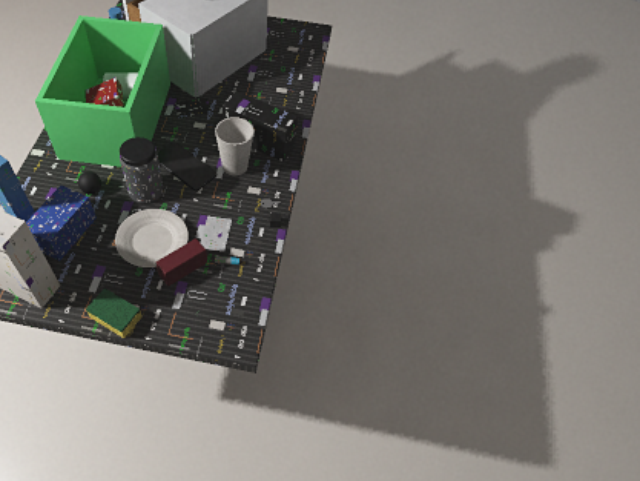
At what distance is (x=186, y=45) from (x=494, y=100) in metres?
1.61

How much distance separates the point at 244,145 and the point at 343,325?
31.32 inches

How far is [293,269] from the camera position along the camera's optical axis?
1872 millimetres

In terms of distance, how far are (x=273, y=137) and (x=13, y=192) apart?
1.851 ft

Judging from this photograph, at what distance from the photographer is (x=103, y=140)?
1.17 m

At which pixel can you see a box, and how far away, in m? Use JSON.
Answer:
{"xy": [264, 123], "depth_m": 1.237}

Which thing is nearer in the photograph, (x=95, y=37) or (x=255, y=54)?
(x=95, y=37)

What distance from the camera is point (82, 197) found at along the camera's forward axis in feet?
3.57

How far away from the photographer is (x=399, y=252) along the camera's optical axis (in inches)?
77.39

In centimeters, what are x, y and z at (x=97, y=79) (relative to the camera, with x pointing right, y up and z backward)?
(-57.5, 41.8, -139.2)

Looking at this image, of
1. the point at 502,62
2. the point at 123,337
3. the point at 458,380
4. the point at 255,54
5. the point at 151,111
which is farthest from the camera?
the point at 502,62

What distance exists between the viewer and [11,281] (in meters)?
0.96

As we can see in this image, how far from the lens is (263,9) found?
1.43 m

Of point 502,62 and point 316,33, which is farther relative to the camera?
point 502,62

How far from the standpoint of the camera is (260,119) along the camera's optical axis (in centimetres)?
124.1

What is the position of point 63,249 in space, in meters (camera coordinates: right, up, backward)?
(-0.523, -0.017, -1.074)

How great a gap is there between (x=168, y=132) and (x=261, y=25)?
392 millimetres

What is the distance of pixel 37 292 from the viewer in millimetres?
978
